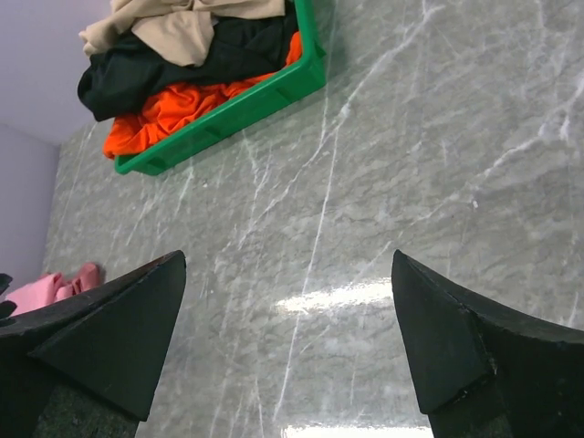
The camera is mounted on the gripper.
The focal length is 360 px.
Centering the tool tip on the green tray at (301, 78) calls for a sideways translation of 5 mm to the right.
Ignoring sideways offset, the green tray at (301, 78) is ahead of the fingertips along the tool axis by 313 mm.
